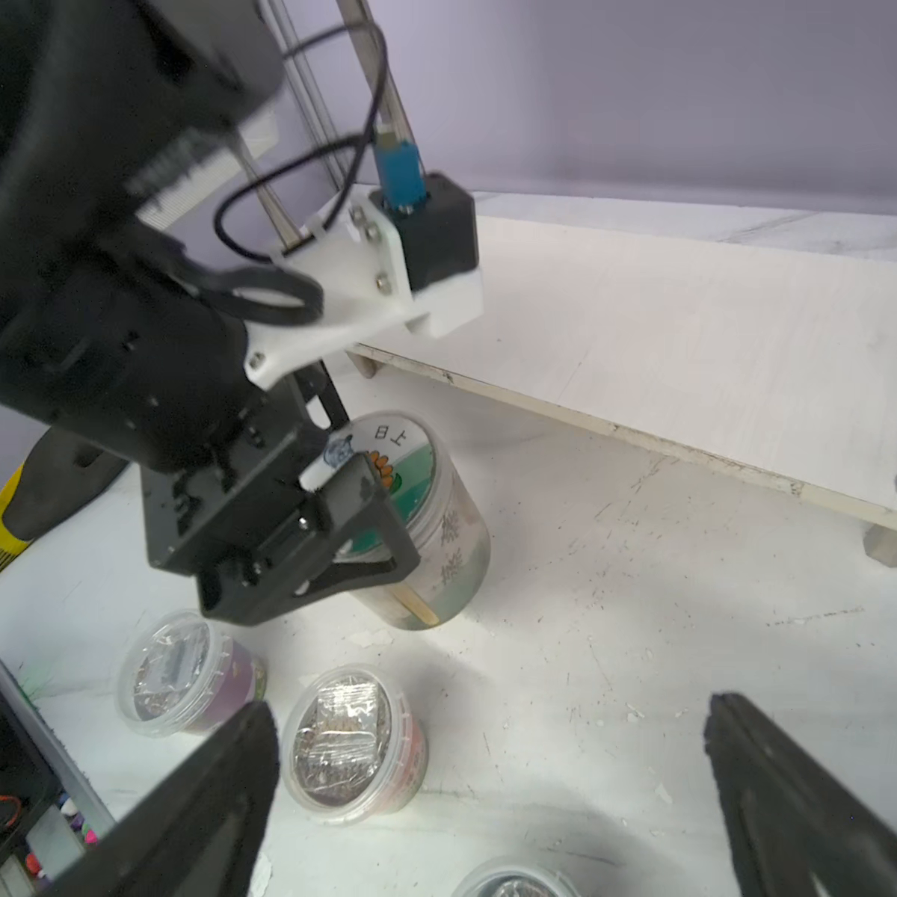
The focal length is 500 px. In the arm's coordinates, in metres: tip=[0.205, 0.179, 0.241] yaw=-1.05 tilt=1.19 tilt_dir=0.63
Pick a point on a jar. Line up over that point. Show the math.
Jar: at (440, 536)
Going straight down, the gripper lands at: (598, 839)
Gap right in the picture ≈ -0.052 m
Gap up in the picture ≈ 0.101 m
Picture right, in the arm's axes = (cos(yaw), sin(yaw)) = (cos(-1.05), sin(-1.05)) = (0.498, -0.867)
Picture up, in the arm's axes = (-sin(yaw), cos(yaw)) = (0.867, 0.498)
Move = gap right · picture right + gap up · picture up = -0.052 · (0.498, -0.867) + 0.101 · (0.867, 0.498) = (0.062, 0.095) m
New position = tip + move = (0.205, 0.179) + (0.062, 0.095) = (0.267, 0.274) m
Distance to move = √(0.062² + 0.095²) = 0.113 m
Lined up before moving (within 0.02 m)? 0.113 ≥ 0.02, so no
